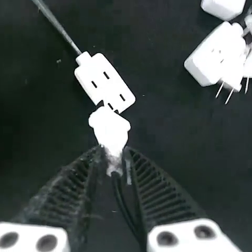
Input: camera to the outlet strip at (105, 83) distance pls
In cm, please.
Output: 19.1cm
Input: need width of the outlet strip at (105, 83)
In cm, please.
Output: 3.0cm
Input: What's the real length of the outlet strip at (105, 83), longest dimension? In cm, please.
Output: 5.7cm
